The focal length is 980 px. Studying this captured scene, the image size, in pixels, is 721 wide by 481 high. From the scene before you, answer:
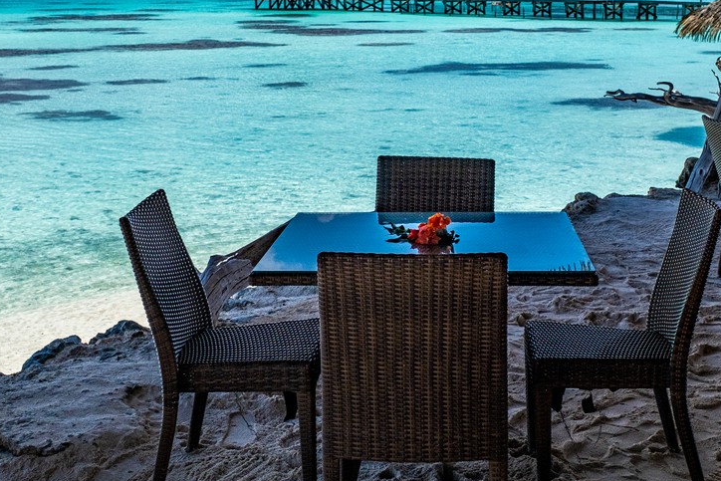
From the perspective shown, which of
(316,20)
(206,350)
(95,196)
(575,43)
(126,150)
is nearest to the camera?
(206,350)

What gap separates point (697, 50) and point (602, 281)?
2318 centimetres

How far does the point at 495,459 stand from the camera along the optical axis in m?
2.16

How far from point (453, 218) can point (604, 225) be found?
3.20 meters

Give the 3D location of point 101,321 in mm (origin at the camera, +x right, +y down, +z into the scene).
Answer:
(-1660, 515, 6328)

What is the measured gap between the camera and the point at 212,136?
14178 millimetres

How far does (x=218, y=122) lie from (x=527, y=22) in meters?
24.0

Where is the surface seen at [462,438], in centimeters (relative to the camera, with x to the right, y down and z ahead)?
(22, 43, 215)

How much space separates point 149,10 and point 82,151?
42081 mm

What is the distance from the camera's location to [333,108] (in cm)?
1685

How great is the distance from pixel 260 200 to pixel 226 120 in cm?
590

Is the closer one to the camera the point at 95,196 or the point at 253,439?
the point at 253,439

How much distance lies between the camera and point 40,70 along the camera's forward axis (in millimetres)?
22761

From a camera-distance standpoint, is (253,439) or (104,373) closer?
(253,439)

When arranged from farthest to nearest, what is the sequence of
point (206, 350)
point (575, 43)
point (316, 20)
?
point (316, 20) > point (575, 43) > point (206, 350)

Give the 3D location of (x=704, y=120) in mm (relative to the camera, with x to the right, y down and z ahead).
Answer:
(1614, -565, 4566)

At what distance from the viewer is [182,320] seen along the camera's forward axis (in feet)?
8.79

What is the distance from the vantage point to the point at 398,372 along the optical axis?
2.10 metres

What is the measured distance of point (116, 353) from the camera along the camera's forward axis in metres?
3.97

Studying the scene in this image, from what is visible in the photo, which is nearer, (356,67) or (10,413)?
(10,413)

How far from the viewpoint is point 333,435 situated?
2.19m

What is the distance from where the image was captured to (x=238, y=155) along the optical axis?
1275 cm

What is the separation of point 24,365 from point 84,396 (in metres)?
0.71
